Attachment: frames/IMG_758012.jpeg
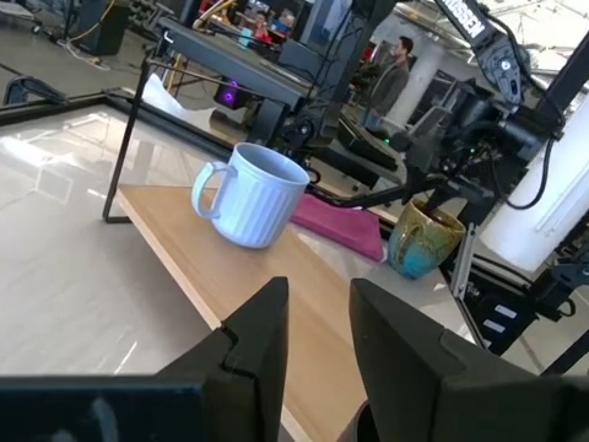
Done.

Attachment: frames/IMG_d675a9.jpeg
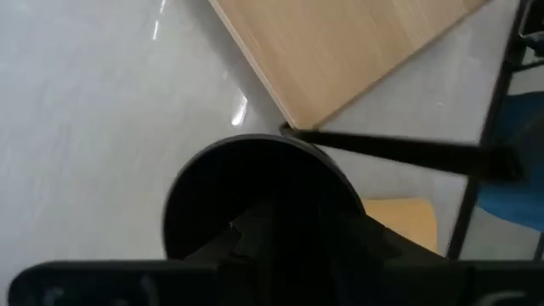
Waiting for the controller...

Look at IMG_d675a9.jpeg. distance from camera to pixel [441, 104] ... 31 cm
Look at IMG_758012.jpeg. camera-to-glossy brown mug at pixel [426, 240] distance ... 65 cm
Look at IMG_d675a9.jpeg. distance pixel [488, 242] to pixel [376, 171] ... 21 cm
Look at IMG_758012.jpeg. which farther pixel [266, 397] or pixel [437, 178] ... Pixel [437, 178]
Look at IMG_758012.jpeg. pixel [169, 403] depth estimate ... 3 cm
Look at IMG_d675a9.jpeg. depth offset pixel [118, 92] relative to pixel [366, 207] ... -6 cm
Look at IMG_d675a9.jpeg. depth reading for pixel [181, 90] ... 23 cm
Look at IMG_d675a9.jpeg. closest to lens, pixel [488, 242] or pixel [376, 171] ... Pixel [376, 171]
